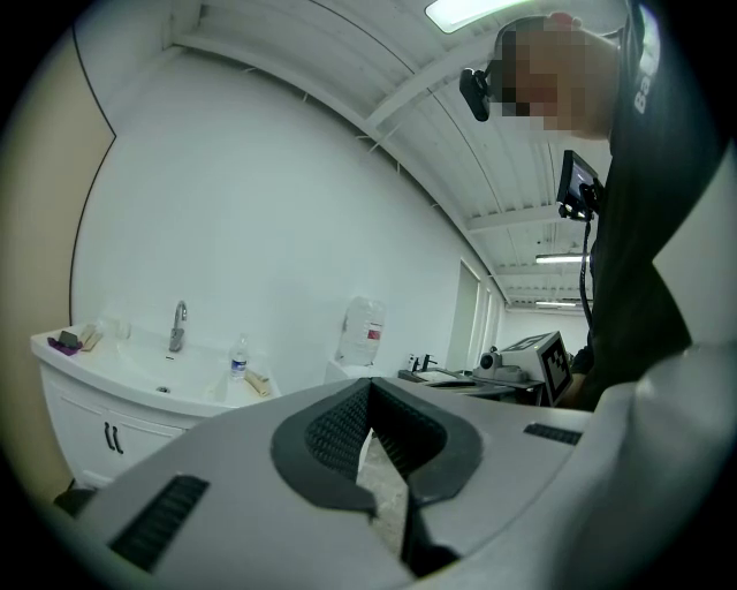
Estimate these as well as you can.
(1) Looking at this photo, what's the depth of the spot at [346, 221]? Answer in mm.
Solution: Roughly 1253 mm.
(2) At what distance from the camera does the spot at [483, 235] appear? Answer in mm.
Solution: It's roughly 2525 mm from the lens.
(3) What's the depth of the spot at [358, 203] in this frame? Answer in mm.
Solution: It's roughly 1323 mm from the lens.
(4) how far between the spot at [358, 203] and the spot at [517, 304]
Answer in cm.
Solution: Close to 480 cm.
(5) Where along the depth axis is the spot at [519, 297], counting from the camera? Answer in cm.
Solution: It's roughly 358 cm from the lens.
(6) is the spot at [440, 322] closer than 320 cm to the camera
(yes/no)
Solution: yes
